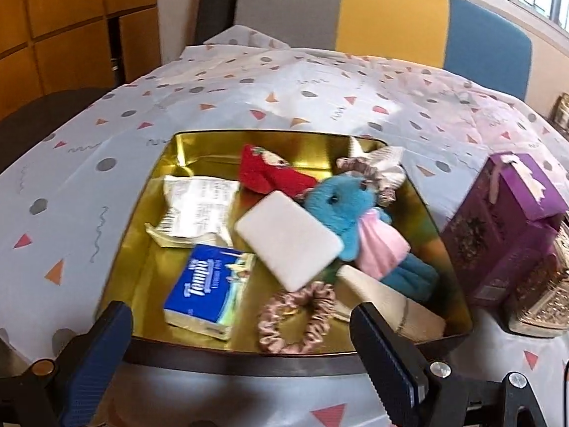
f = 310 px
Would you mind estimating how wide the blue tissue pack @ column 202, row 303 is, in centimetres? ~5.2 centimetres
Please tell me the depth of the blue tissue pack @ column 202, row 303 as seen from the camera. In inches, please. ~8.7 inches
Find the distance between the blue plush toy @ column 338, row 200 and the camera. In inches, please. ~10.1 inches
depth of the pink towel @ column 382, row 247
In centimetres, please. ~24.2 centimetres
